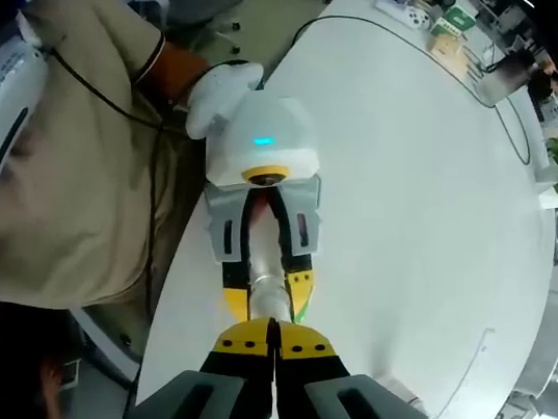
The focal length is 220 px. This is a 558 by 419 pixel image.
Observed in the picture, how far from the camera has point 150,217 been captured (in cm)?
24.7

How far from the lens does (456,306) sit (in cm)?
24.9

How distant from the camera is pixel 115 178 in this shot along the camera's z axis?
0.645ft

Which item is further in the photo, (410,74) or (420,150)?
(410,74)

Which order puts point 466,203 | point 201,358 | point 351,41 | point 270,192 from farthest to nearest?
point 351,41, point 466,203, point 201,358, point 270,192

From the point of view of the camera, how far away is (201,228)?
0.23 m

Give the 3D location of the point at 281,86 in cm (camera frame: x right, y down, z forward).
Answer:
(0.3, -17.1, 27.5)

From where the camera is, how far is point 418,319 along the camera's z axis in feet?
0.79

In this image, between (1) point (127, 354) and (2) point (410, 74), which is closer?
(1) point (127, 354)

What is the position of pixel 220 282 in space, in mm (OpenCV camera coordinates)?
(-64, 80, 228)

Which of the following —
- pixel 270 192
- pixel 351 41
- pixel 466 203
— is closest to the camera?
pixel 270 192

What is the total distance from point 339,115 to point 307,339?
27.7 centimetres

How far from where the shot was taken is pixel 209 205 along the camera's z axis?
0.17 meters

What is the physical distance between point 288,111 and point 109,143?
0.20m

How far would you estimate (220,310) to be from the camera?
8.77 inches

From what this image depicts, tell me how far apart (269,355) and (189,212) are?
0.746 ft

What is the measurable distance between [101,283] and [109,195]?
0.347ft

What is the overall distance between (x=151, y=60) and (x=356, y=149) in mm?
341

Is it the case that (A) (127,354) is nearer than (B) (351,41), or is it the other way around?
(A) (127,354)

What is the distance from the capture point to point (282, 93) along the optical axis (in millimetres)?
273

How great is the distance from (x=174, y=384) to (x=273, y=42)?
1652 millimetres

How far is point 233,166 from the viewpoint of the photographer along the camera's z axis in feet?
0.38

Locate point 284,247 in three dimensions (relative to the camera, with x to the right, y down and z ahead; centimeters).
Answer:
(0.4, 3.2, 18.3)
